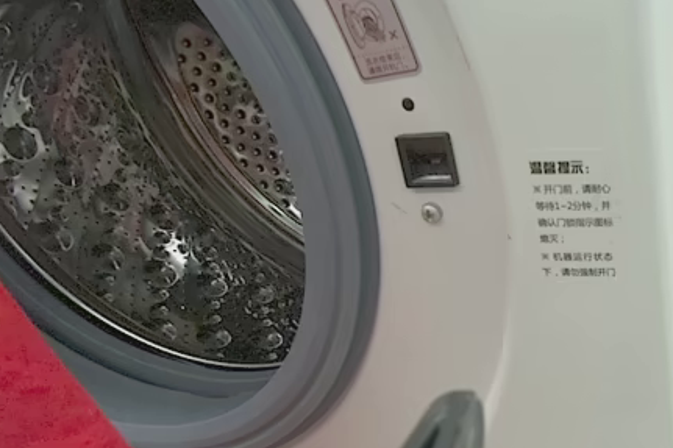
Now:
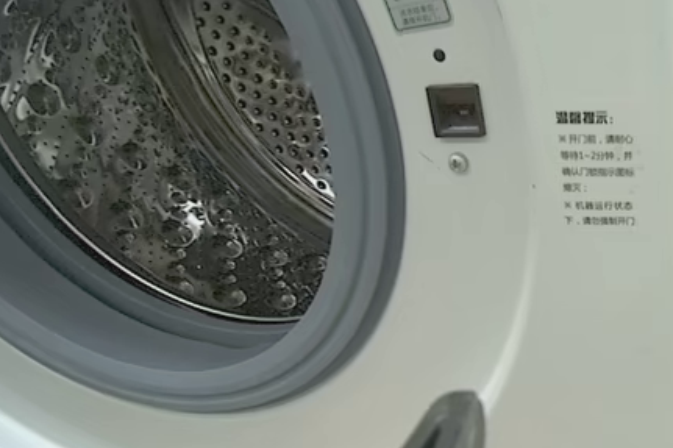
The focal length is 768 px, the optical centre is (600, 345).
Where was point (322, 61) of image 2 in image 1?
[287, 111]
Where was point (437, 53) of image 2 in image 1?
[406, 102]
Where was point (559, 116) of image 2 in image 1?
[533, 166]
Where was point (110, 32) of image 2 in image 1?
[89, 71]
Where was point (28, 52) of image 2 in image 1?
[5, 95]
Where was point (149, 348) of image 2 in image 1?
[125, 401]
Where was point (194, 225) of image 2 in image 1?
[178, 264]
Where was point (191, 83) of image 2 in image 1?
[174, 120]
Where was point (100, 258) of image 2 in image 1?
[75, 306]
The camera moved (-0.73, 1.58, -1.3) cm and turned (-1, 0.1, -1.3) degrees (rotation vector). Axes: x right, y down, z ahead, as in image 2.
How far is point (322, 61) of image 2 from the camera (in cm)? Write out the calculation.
Match in image 1: (287, 111)
Lens distortion: small
With the camera's turn undone = (287, 111) rotated by (1, -0.1, 1.3) degrees = (289, 89)
Parallax in x = 289 - 322 = -33 px
Pixels from centre = 289 - 600 = -311 px
Depth = (focal length * move right - pixels from centre * move ahead) / parallax = (768 * (-0.73) - (-311) * (-1.3)) / (-33) = (-560.64 - 404.3) / (-33) = -964.94 / (-33) = 29.2 cm
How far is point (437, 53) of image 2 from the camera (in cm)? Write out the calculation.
Match in image 1: (406, 102)
Lens distortion: small
With the camera's turn undone = (406, 102) rotated by (1, -0.1, 1.3) degrees = (409, 83)
Parallax in y = 83 - 53 = 30 px
Pixels from centre = 83 - 345 = -262 px
Depth = (focal length * move down - pixels from centre * move ahead) / parallax = (768 * 1.58 - (-262) * (-1.3)) / 30 = (1213.44 - 340.6) / 30 = 872.84 / 30 = 29.1 cm
